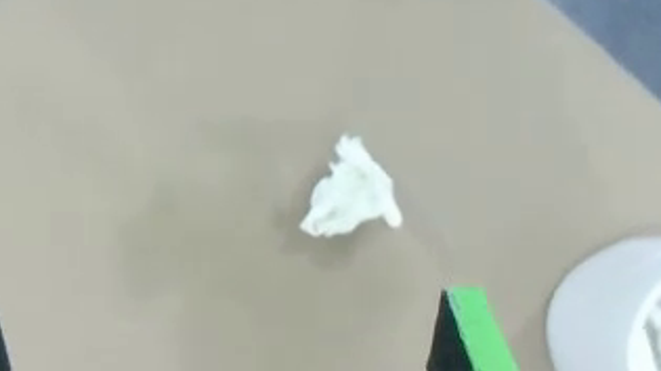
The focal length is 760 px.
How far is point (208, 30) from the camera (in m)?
0.53
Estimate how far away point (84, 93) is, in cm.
52.4
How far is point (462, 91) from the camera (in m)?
0.53
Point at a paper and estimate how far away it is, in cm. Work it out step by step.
Location: (353, 195)
Edge pixels: (340, 139), (352, 229)
Apparent size = sqrt((352 - 340)**2 + (229 - 139)**2) = 91 px
Actual size ~ 6.1 cm
Depth = focal length * actual size / apparent size = 760 * 6.1 / 91 = 50.9 cm
